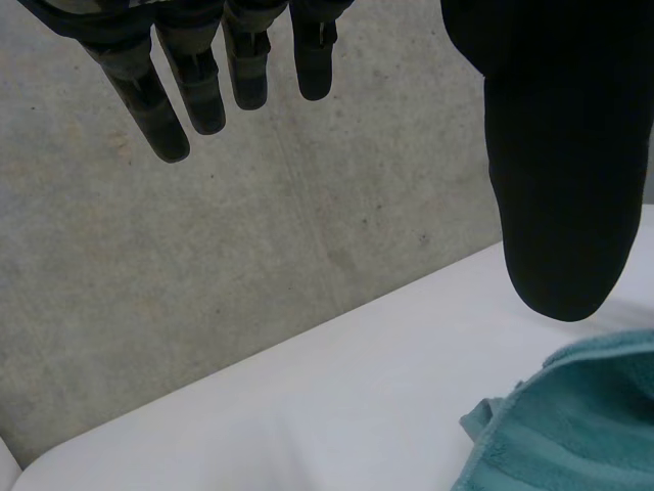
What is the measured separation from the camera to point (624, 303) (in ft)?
1.83

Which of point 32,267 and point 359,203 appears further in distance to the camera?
point 359,203

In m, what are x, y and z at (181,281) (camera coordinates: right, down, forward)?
(-0.243, 0.055, 0.665)

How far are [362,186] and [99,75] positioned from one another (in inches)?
17.88

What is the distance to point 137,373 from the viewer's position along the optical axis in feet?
2.17

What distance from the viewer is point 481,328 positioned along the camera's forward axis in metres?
0.59

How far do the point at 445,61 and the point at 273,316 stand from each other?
1.917 feet

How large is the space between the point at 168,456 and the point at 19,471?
26.3cm

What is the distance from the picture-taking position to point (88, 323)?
0.63 m

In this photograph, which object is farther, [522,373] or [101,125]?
[101,125]

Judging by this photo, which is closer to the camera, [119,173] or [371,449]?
[371,449]

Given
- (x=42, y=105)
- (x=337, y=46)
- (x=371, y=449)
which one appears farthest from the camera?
(x=337, y=46)

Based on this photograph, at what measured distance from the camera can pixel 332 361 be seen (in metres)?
0.63

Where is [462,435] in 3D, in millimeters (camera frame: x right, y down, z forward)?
(145, 201, 430)

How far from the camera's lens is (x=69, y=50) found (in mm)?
568

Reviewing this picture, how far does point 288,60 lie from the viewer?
2.206 ft

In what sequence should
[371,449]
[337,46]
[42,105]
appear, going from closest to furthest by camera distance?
[371,449], [42,105], [337,46]

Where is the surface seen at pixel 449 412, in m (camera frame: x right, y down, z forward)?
(0.141, 0.191, 0.465)

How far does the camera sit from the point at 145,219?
633 millimetres

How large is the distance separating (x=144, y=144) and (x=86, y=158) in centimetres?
8.4

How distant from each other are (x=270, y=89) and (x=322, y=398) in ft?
1.62

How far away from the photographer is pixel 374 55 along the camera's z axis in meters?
0.72

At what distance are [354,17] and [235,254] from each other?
0.46m
